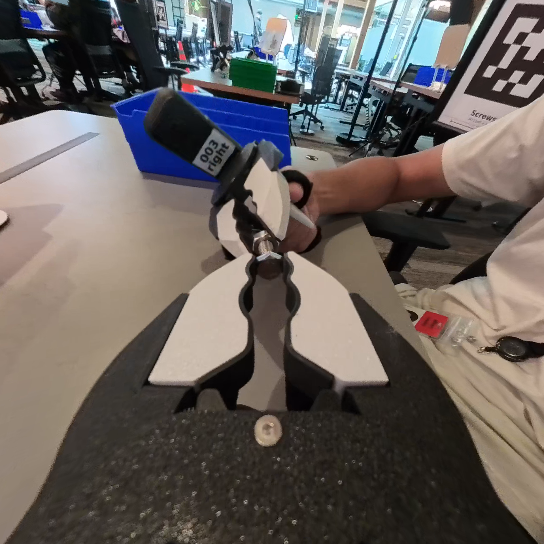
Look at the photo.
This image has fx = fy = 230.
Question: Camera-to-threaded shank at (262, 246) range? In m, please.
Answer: 0.14 m

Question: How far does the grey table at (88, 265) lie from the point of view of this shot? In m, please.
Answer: 0.26 m

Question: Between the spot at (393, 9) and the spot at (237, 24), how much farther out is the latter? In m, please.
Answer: 2.00 m

